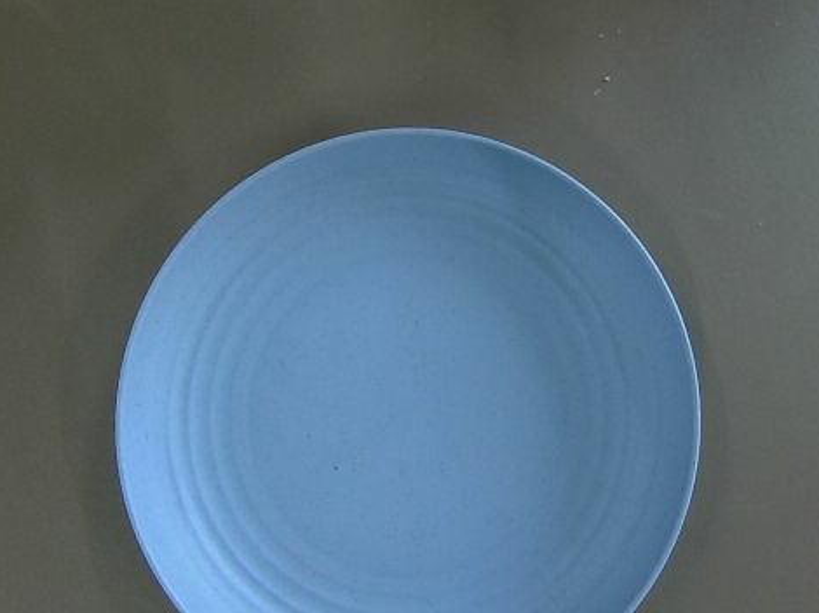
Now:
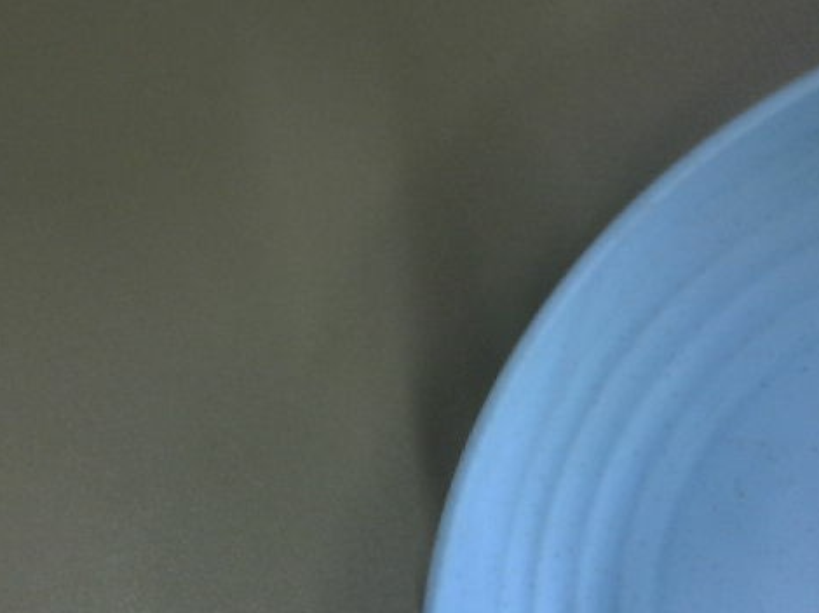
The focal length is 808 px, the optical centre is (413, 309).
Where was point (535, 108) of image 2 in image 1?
[174, 199]
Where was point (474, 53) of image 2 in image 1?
[143, 176]
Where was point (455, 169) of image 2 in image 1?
[138, 229]
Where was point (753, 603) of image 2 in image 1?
[296, 419]
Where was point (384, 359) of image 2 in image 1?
[110, 322]
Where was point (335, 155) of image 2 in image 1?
[79, 226]
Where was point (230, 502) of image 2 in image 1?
[34, 402]
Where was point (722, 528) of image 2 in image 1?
[276, 383]
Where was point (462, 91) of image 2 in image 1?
[139, 193]
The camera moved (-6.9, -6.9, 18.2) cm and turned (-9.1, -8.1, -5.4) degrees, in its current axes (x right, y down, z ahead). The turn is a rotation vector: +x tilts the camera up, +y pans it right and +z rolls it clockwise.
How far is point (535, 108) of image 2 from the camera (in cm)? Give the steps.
Match in image 1: (174, 199)
Lens distortion: small
Corrected for the turn = (174, 199) rotated by (9.1, 8.1, 5.4) degrees = (305, 53)
Disparity in x = 305 - 535 = -230 px
Pixels from centre = 305 - 413 = -108 px
Depth = (focal length * move right - pixels from centre * move ahead) / disparity = (808 * (-6.9) - (-108) * 18.2) / (-230) = (-5575.2 - (-1965.6)) / (-230) = -3609.6 / (-230) = 15.7 cm
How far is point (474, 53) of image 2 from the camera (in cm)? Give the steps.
Match in image 1: (143, 176)
Lens distortion: small
Corrected for the turn = (143, 176) rotated by (9.1, 8.1, 5.4) degrees = (276, 27)
Disparity in x = 276 - 474 = -198 px
Pixels from centre = 276 - 413 = -137 px
Depth = (focal length * move right - pixels from centre * move ahead) / disparity = (808 * (-6.9) - (-137) * 18.2) / (-198) = (-5575.2 - (-2493.4)) / (-198) = -3081.8 / (-198) = 15.6 cm
